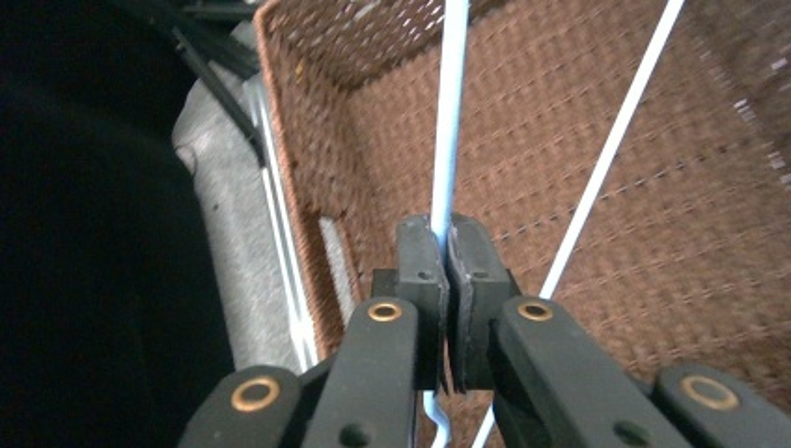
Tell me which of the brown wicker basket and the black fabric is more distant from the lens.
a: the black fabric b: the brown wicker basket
a
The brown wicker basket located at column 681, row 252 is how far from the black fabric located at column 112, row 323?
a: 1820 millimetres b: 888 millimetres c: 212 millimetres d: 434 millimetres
b
